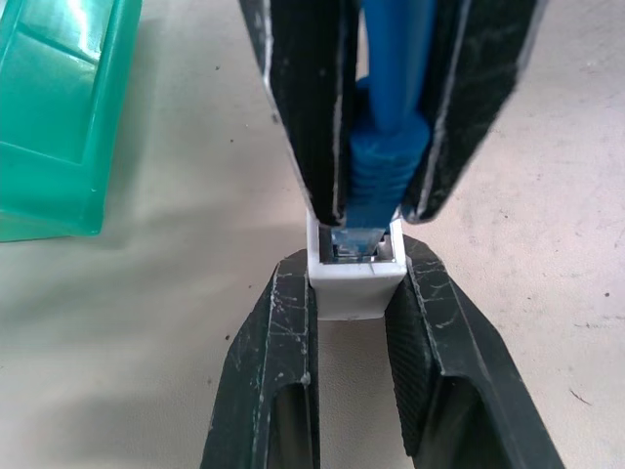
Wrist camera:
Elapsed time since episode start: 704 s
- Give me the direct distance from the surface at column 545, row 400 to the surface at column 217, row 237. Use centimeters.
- 9.2 cm
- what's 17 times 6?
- 102
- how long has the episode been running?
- It has been running for 704 s.
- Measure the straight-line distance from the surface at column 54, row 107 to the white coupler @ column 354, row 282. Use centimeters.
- 9.1 cm
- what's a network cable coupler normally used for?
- It joins two cables end to end to make a longer run.
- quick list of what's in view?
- Black gripper fingers, blue cable with plug, white connector, green plastic bin, pale tabletop
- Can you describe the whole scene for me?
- Two pairs of scuffed black jaws meet over a pale, speckled tabletop. The upper pair grips a blue cable's plug, which is lined up with or partly in a white socket piece held by the lower pair. Part of a green plastic container shows at the upper left.
